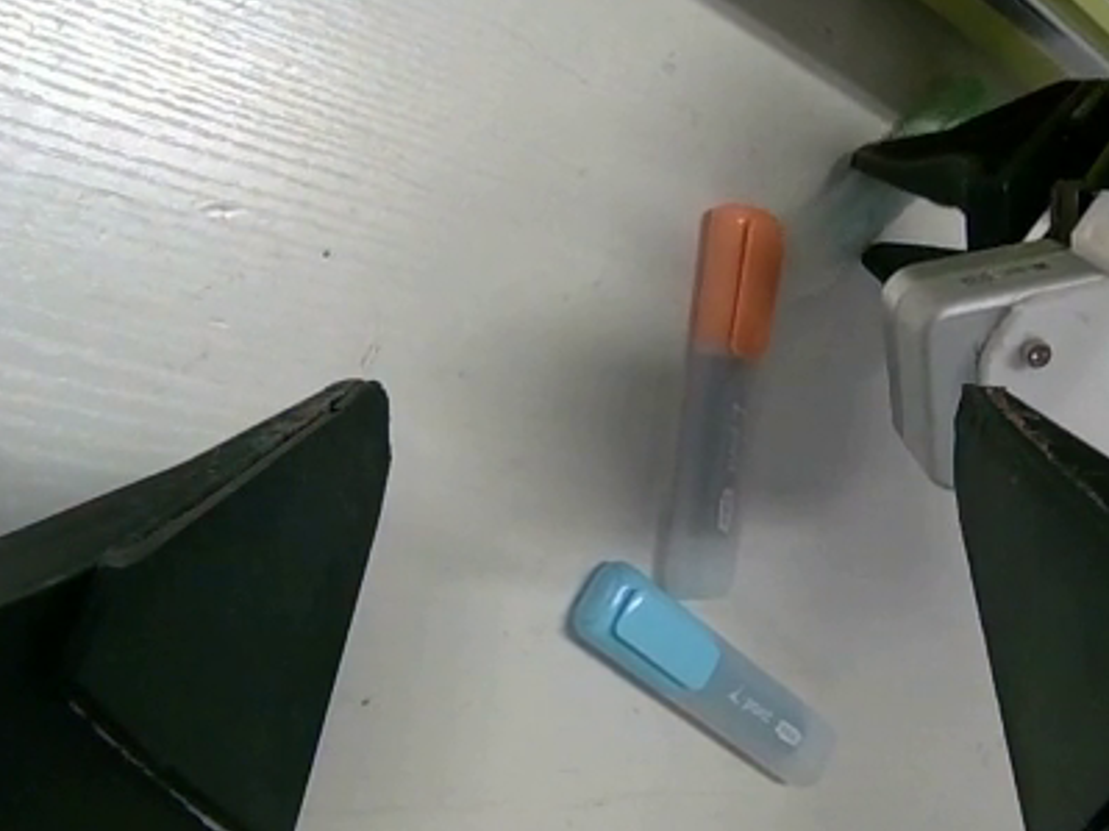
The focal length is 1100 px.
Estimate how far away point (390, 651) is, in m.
0.27
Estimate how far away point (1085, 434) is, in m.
0.21
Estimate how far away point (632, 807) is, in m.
0.32
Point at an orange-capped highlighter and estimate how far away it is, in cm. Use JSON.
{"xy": [740, 234], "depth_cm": 32.4}
